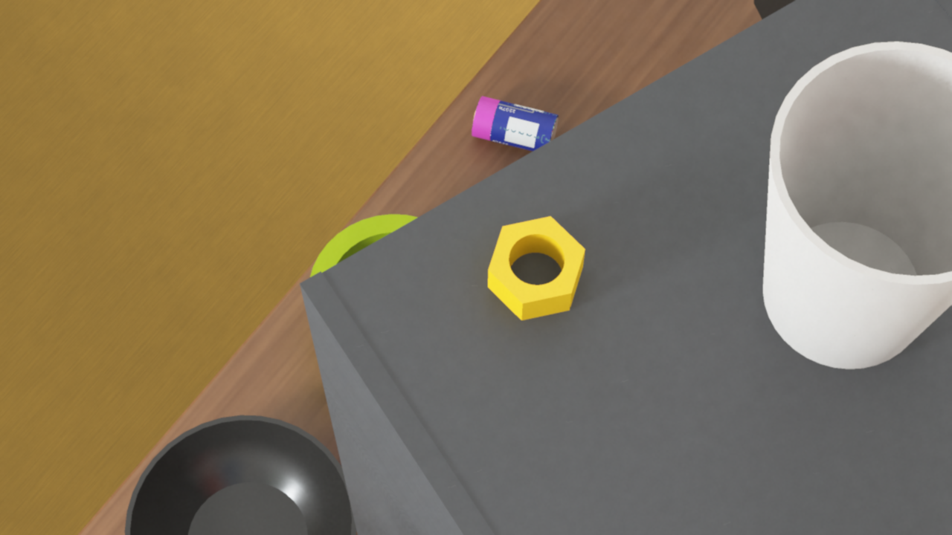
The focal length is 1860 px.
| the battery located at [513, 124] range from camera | 116.0 cm. |
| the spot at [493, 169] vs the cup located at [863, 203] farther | The spot at [493, 169]. |
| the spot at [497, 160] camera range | 117.7 cm. |
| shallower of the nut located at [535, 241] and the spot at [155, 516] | The nut located at [535, 241]. |
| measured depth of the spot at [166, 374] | 198.3 cm. |
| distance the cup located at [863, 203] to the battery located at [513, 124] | 48.2 cm. |
